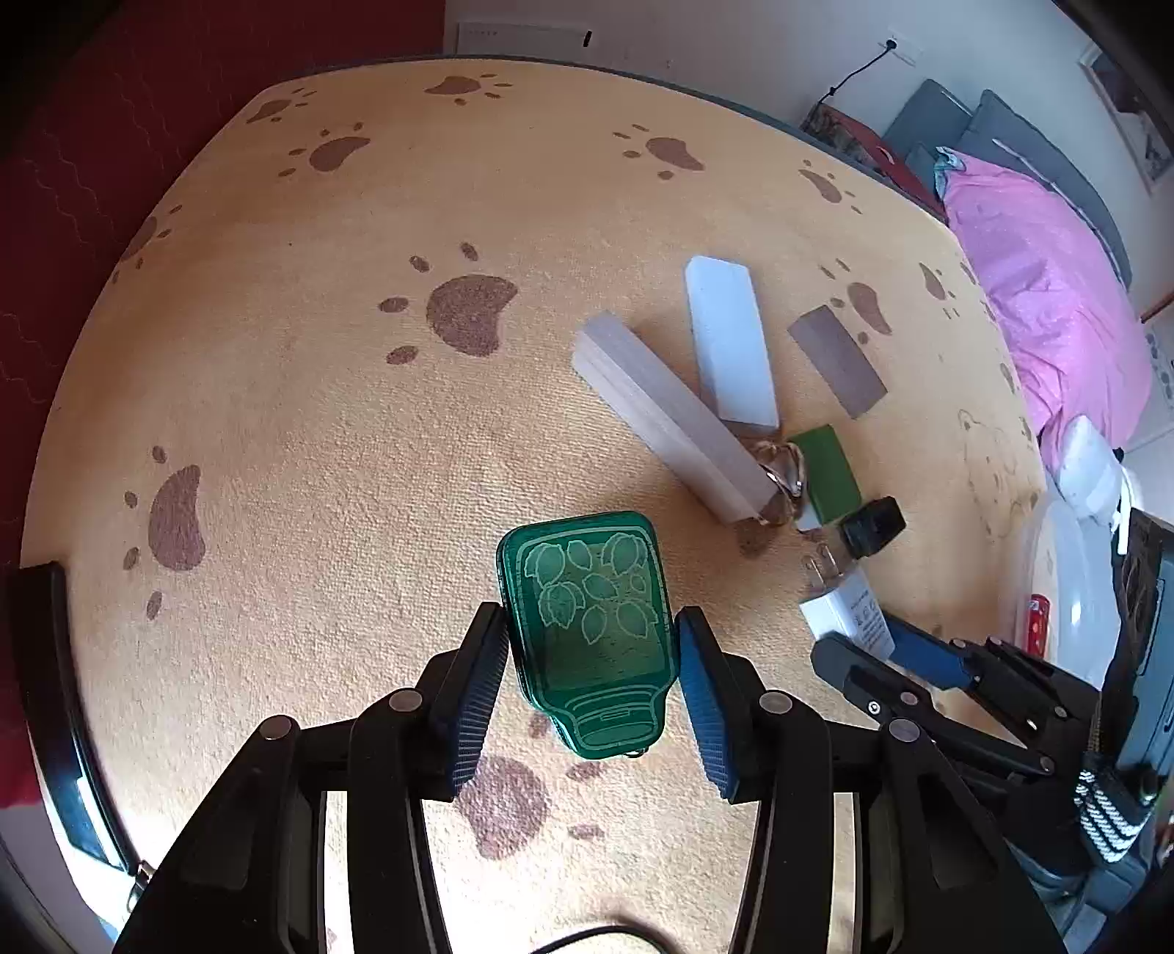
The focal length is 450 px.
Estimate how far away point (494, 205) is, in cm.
19.4
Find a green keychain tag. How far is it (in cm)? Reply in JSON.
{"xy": [593, 637], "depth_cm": 11.0}
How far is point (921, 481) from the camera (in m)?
0.211
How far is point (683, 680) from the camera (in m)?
0.109
